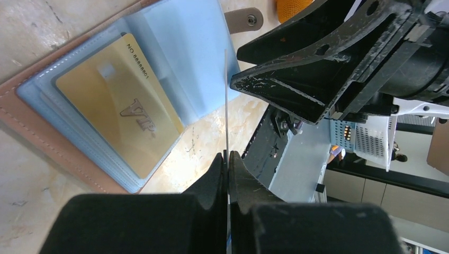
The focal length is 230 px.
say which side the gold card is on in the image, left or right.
Left

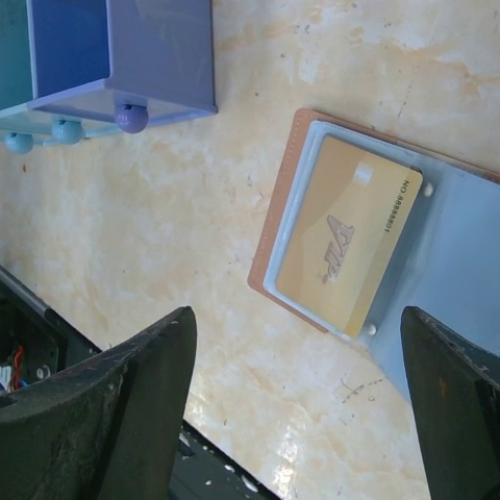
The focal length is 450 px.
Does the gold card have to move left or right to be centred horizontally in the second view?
Left

